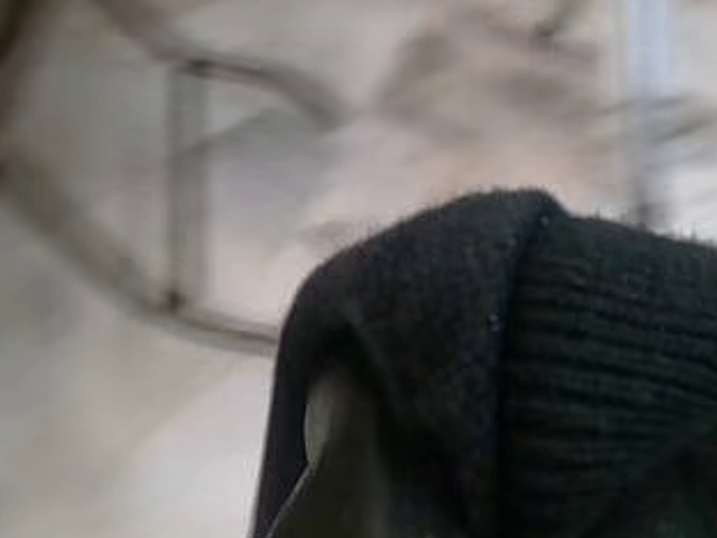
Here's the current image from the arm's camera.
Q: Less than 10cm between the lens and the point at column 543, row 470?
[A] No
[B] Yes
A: B
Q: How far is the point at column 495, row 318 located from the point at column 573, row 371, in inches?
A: 0.3in
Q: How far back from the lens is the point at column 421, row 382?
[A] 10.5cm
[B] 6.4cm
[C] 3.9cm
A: B
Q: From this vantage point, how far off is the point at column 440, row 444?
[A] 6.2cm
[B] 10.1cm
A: A
